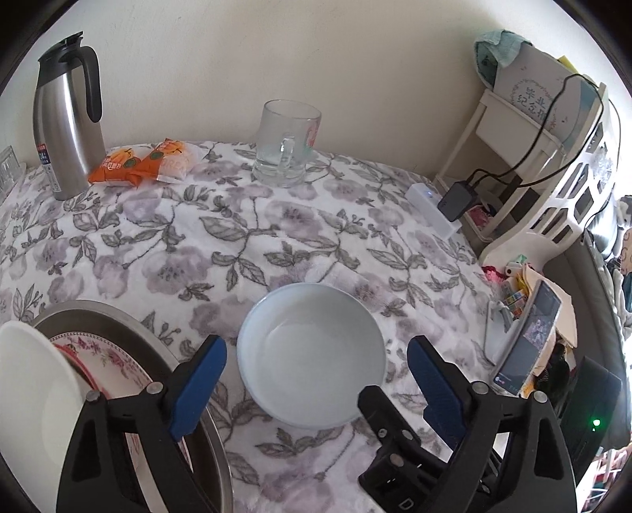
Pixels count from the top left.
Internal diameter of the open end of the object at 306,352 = 4.1 inches
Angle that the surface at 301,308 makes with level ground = 48 deg
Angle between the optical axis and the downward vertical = 40 deg
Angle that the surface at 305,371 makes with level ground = 8 deg
